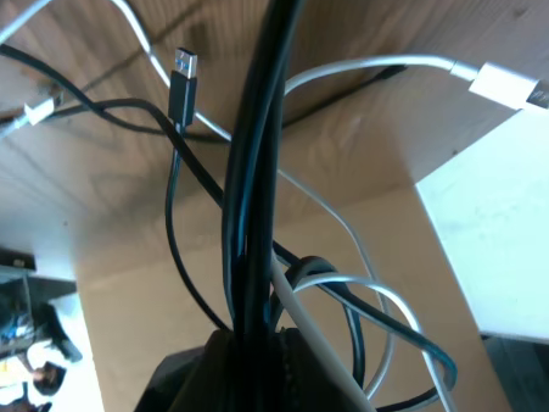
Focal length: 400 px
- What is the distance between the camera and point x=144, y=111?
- That's 26.6 centimetres.
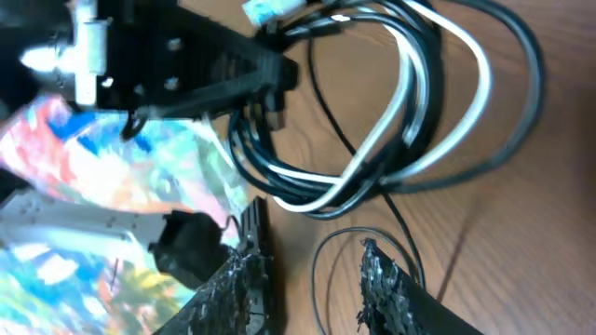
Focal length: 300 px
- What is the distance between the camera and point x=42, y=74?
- That's 20.2 centimetres.
